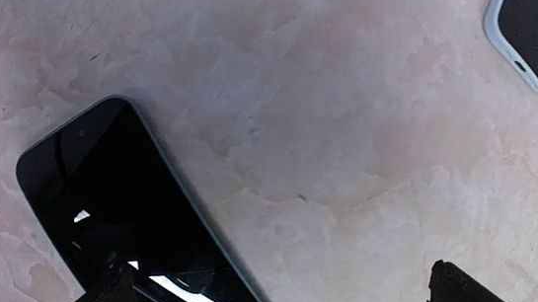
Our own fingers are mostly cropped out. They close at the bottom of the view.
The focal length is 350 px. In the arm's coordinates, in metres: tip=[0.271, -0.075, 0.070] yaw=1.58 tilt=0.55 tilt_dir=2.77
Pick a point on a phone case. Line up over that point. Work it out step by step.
Phone case: at (491, 22)
Where the gripper would land: (251, 233)
Error right in the image ~ 0.149 m
Error up in the image ~ 0.112 m
Image right, in the arm's axes = (cos(yaw), sin(yaw)) = (cos(1.58), sin(1.58)) = (-0.009, 1.000)
Image up, in the arm's axes = (-sin(yaw), cos(yaw)) = (-1.000, -0.009)
Move = error right * image right + error up * image up = 0.149 * (-0.009, 1.000) + 0.112 * (-1.000, -0.009) = (-0.113, 0.148) m
Goal = tip + move = (0.271, -0.075) + (-0.113, 0.148) = (0.158, 0.073) m
Distance to move = sqrt((-0.113)**2 + 0.148**2) = 0.186 m
Lined up to begin with (within 0.02 m)? 0.186 >= 0.02, so no
